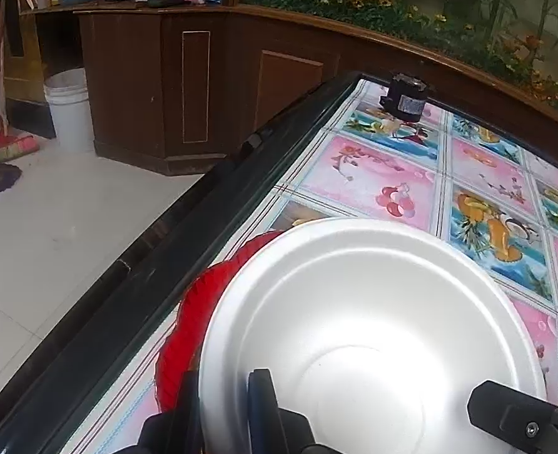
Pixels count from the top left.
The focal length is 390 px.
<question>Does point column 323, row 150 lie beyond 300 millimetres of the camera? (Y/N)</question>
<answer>Y.</answer>
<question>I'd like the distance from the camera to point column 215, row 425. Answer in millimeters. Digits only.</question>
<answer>94</answer>
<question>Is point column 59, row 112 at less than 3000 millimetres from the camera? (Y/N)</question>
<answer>Y.</answer>
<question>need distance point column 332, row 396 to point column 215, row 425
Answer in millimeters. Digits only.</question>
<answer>66</answer>
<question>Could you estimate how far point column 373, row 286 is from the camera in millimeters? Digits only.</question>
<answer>156</answer>
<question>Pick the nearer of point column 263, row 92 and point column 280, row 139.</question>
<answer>point column 280, row 139</answer>
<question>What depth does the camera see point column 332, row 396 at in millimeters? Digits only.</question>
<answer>145</answer>
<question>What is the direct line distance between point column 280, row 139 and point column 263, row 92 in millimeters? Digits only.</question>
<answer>1075</answer>
